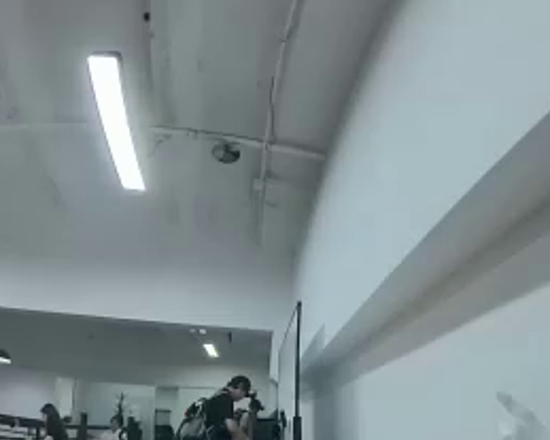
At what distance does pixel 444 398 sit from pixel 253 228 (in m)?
3.33

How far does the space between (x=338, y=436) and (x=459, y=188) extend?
1607 mm

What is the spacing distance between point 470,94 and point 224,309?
329.5cm

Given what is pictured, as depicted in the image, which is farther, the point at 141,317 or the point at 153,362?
the point at 153,362

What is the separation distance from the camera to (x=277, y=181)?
2936 millimetres

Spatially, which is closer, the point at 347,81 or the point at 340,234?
the point at 340,234

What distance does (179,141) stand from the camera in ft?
9.47

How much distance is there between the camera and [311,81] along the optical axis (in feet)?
7.22

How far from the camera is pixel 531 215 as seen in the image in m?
0.51

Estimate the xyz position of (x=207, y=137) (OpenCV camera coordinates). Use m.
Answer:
(-0.491, -0.587, 2.545)

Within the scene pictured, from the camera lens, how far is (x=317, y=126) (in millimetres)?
2466

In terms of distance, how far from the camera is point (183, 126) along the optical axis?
277.7 cm

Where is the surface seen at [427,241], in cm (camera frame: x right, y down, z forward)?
(32.2, 3.3, 65.3)

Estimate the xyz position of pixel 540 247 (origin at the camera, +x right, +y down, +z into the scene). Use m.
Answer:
(0.484, 0.019, 0.470)

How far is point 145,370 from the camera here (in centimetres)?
568.0

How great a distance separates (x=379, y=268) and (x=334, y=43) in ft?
5.24

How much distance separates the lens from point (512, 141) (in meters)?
0.41

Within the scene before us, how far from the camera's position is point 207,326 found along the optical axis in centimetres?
341.4

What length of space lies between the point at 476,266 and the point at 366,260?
42.9cm

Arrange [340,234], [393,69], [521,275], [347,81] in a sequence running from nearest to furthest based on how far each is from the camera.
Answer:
[521,275] < [393,69] < [340,234] < [347,81]

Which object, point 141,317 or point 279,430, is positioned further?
point 141,317

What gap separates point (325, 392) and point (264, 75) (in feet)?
7.10

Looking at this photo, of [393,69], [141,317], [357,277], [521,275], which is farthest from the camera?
[141,317]
